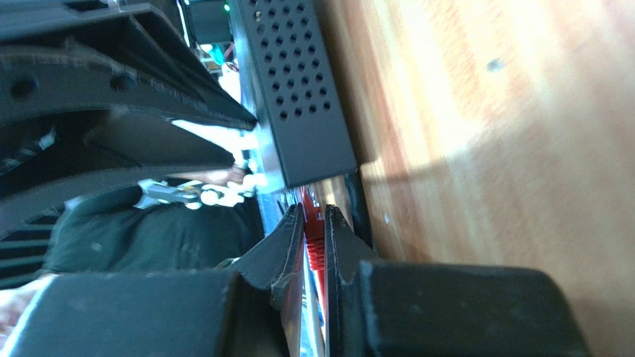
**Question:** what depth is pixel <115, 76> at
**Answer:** Around 12.0 cm

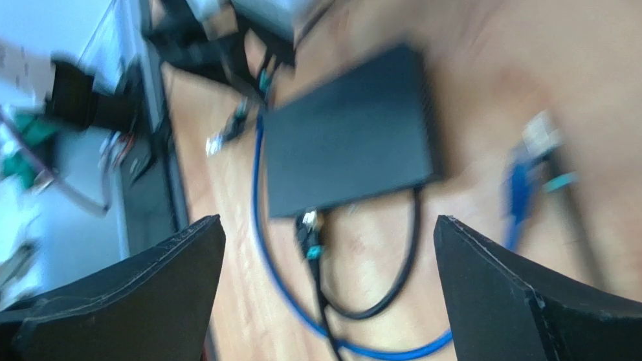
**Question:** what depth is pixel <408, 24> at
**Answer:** Around 33.3 cm

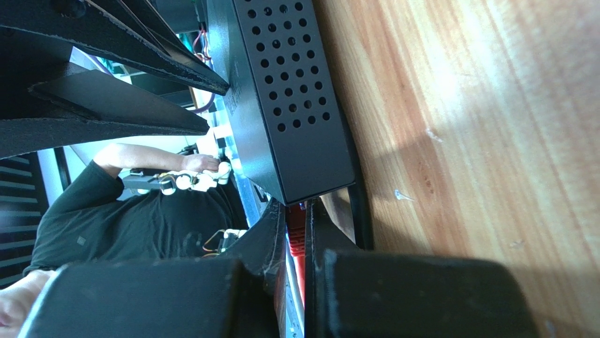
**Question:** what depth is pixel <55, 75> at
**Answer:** Around 13.8 cm

